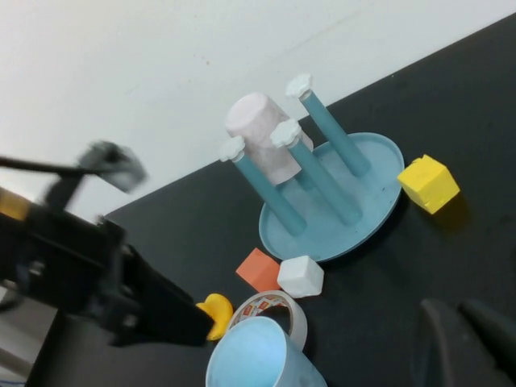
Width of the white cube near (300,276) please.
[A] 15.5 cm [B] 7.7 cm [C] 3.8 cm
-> C
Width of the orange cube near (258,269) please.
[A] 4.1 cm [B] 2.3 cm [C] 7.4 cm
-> A
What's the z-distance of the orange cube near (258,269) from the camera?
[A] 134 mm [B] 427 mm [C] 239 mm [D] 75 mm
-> B
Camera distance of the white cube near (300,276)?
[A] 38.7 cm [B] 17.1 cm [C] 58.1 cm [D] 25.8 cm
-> A
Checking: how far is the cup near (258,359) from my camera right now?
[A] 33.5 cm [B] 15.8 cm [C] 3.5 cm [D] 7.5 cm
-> A
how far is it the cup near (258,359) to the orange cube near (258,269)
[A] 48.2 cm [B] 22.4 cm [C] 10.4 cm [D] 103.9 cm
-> C
